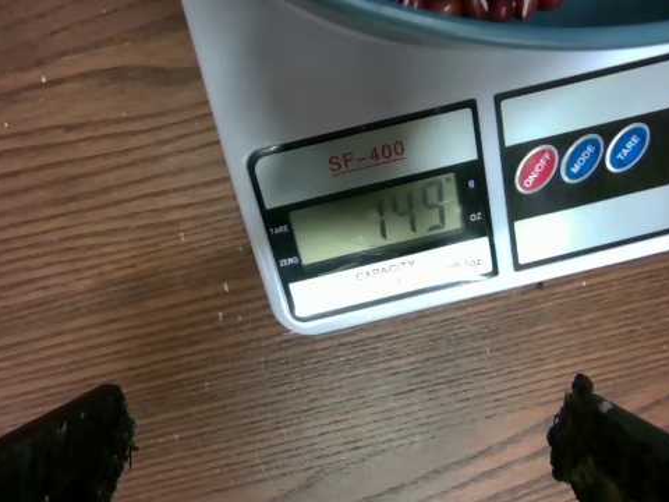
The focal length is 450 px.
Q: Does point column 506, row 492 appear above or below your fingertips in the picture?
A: below
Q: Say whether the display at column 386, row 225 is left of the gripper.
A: no
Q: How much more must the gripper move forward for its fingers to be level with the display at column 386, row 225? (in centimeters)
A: 6
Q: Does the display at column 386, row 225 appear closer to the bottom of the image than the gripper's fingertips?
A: no
